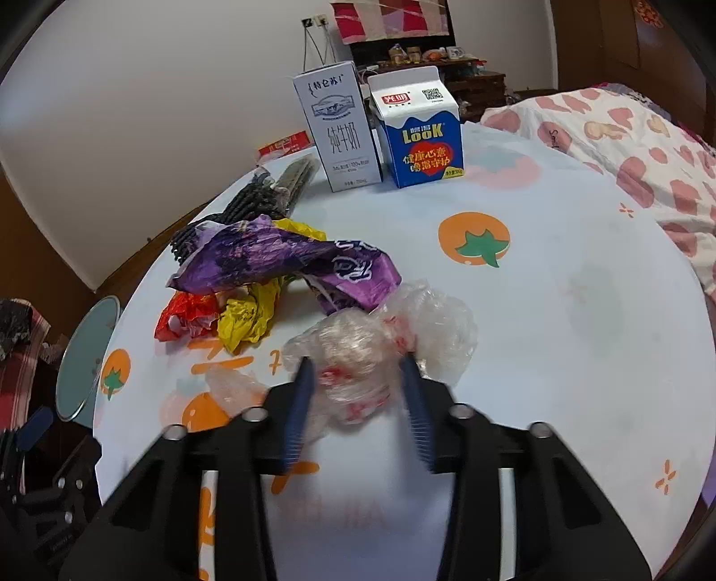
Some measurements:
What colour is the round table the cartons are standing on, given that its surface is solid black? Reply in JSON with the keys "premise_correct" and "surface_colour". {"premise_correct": false, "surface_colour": "white with orange and green prints"}
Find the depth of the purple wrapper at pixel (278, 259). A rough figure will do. 152 mm.
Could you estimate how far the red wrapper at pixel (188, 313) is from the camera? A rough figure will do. 183 mm.
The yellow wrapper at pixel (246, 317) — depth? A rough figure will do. 171 mm.
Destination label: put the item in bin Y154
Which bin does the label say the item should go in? Bin Y154
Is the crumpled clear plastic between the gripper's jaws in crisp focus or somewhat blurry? It looks somewhat blurry.
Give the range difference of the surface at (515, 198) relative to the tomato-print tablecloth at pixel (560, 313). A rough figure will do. 67 mm.
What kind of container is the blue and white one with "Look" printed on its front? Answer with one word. Carton
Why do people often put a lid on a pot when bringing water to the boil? A lid traps heat and steam, so the water boils sooner.
